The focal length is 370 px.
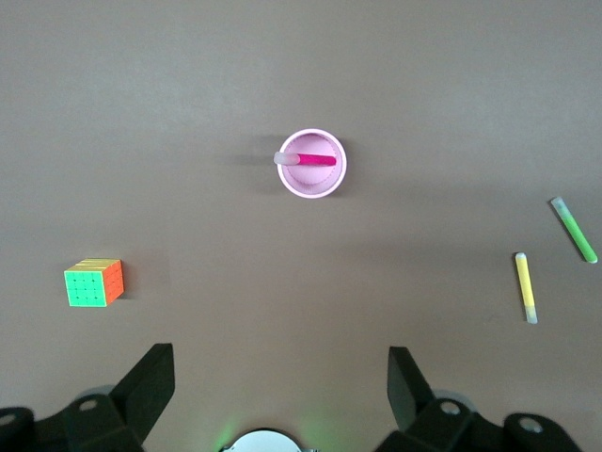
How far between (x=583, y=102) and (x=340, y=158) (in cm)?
38.9

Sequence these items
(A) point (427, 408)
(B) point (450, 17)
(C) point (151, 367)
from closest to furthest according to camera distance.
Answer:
(A) point (427, 408) → (C) point (151, 367) → (B) point (450, 17)

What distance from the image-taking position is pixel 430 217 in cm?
59.3

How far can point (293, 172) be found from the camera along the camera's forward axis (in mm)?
569

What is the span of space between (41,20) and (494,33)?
654 millimetres

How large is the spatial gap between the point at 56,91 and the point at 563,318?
2.992ft

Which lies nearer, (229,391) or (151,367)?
(151,367)

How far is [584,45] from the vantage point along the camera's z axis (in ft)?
1.73

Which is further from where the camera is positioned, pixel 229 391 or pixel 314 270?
pixel 229 391

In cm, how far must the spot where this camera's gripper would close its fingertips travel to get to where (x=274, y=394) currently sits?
56.8

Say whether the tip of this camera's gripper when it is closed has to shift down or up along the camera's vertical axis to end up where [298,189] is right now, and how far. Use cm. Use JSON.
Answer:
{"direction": "up", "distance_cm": 11.7}

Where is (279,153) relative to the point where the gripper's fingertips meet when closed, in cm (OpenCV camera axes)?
(-2.0, -15.9, 29.7)

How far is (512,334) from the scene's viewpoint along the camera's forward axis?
64.4cm

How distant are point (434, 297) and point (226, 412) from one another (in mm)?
441

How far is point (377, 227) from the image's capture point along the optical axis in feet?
1.96

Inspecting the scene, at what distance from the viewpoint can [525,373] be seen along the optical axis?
26.12 inches

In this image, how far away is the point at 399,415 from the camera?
0.428ft

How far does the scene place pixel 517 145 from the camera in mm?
563

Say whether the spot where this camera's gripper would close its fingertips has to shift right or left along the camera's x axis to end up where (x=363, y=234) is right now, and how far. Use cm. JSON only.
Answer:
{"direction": "right", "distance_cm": 10.9}

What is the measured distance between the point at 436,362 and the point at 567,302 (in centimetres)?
24.7

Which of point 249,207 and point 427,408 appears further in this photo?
point 249,207

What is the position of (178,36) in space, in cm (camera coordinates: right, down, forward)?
(-18.2, -28.2, 52.7)

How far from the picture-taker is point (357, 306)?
63.1 cm

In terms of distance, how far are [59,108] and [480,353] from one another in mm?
809

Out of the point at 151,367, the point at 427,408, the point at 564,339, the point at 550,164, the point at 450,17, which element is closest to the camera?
the point at 427,408

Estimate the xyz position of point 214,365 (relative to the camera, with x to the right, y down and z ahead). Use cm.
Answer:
(-16.1, 24.7, 66.2)

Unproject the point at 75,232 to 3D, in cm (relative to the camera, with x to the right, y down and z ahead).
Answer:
(-37.8, 0.4, 60.0)
